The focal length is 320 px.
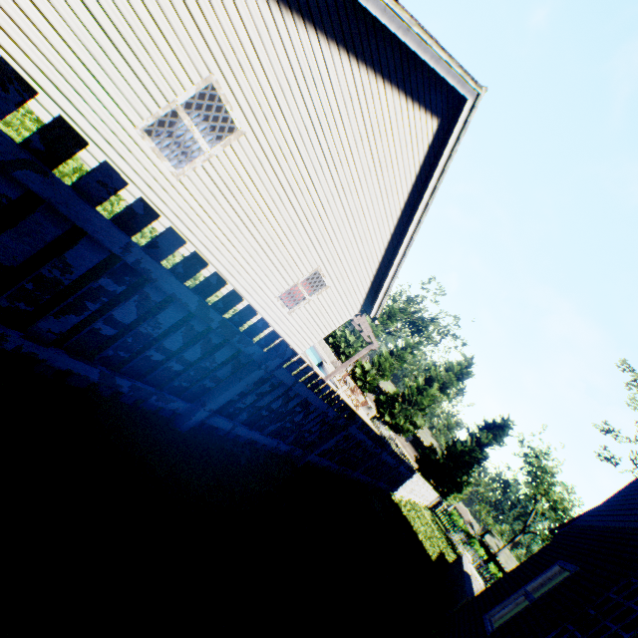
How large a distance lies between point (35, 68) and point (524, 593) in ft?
34.8

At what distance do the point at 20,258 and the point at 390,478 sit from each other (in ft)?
35.9

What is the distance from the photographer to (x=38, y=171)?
132 centimetres

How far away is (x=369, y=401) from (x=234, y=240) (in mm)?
56248

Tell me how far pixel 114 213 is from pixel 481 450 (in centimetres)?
3737

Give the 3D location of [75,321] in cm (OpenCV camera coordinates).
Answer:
(-142, 1, 185)

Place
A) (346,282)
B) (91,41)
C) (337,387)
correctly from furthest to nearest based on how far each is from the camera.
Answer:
1. (337,387)
2. (346,282)
3. (91,41)

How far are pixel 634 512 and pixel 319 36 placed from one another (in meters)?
9.45

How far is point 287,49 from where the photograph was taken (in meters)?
5.48

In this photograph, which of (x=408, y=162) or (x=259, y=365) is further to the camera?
(x=408, y=162)

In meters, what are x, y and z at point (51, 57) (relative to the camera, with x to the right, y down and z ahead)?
(-3.60, -3.52, 4.29)

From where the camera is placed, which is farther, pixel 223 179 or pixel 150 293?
pixel 223 179

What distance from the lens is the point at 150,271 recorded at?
1827 mm

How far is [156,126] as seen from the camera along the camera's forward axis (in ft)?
18.3

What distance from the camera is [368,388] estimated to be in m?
39.5

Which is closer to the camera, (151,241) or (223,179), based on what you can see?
(151,241)

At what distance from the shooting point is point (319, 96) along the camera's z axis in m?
6.21

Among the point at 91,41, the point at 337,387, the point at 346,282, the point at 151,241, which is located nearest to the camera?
the point at 151,241

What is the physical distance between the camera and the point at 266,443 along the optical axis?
4.05 metres

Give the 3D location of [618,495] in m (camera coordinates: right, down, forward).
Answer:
(6.18, 3.65, 6.58)

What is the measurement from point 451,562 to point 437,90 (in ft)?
60.3

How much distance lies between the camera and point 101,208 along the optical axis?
405 centimetres

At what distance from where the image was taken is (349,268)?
9.89 metres
